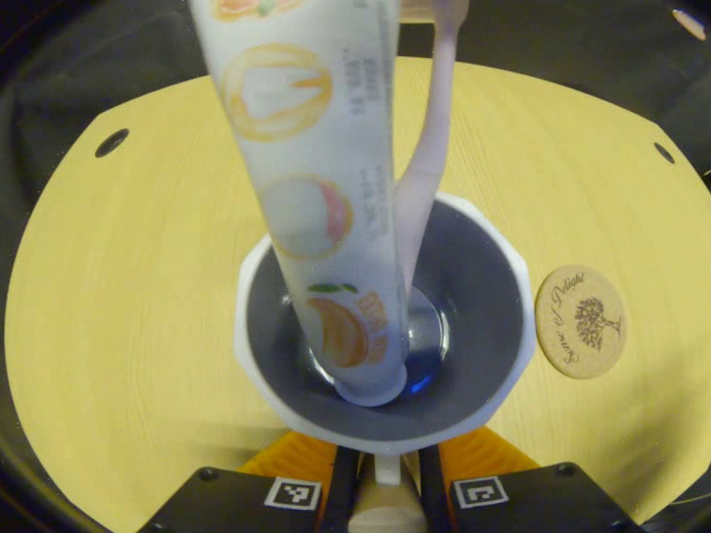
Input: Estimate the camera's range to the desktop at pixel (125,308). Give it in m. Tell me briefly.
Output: Depth: 0.17 m.
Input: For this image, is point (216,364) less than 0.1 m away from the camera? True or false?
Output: False
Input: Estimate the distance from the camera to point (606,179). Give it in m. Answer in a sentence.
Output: I'd say 0.23 m.
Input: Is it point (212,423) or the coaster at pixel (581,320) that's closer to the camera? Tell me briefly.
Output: Point (212,423).
